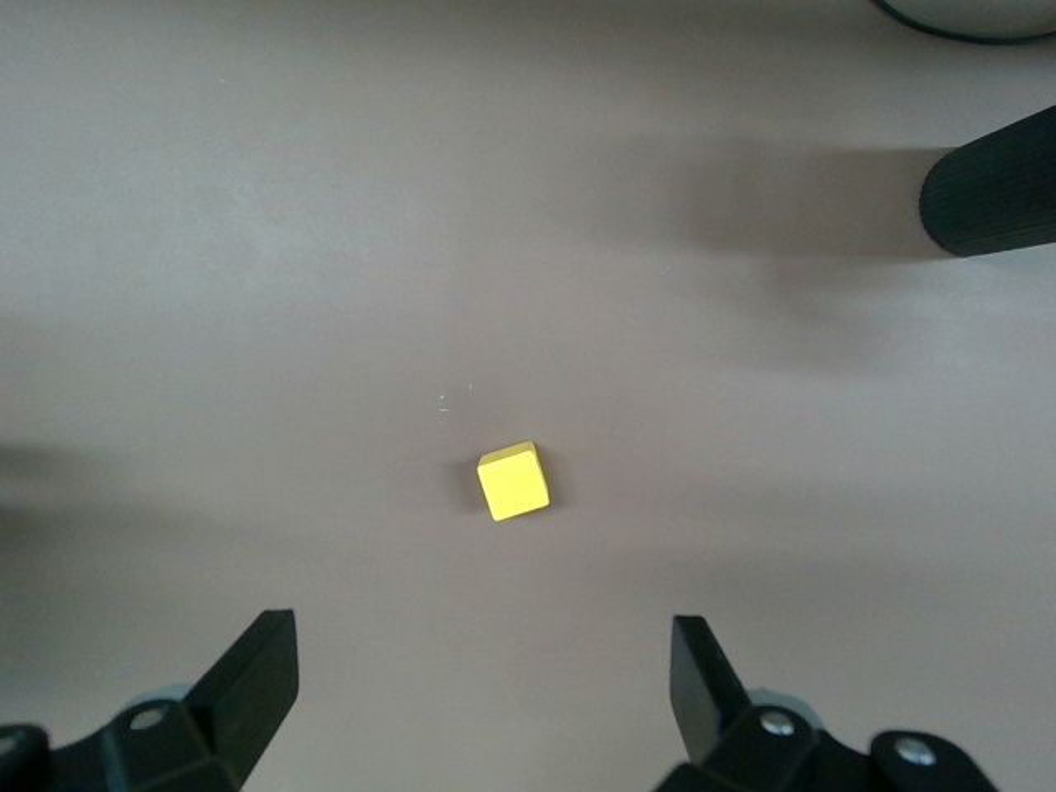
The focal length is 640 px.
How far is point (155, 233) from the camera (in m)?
0.557
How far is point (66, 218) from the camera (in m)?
0.555
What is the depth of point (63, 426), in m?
0.576
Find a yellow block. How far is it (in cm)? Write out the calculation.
Pixel: (512, 471)
Opposite edges: (503, 448), (523, 511)
Size in the image = √((523 − 503)² + (511 − 448)²) = 66 px
Actual size ≈ 5.6 cm
Distance from the camera = focal length × actual size ÷ size in the image = 640 × 5.6 ÷ 66 = 54.3 cm
